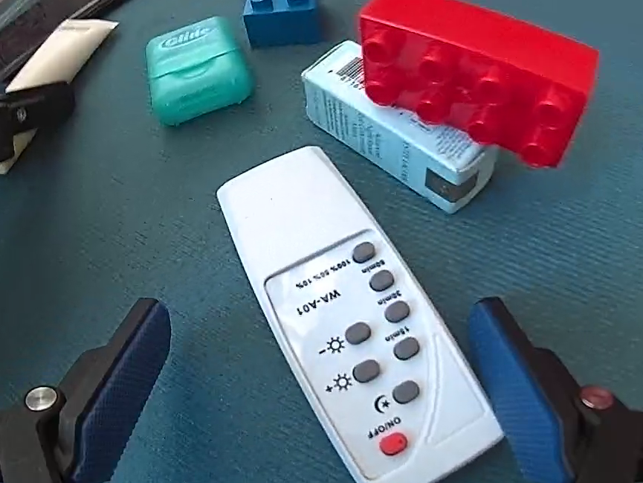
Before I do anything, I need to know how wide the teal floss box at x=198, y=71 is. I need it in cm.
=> 4.1 cm
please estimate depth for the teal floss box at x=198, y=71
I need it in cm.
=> 17.3 cm
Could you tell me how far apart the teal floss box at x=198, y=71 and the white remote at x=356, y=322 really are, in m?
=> 0.116 m
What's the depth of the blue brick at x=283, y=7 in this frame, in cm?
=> 19.1 cm
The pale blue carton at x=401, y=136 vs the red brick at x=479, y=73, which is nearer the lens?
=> the red brick
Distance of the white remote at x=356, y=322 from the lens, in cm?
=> 11.1 cm
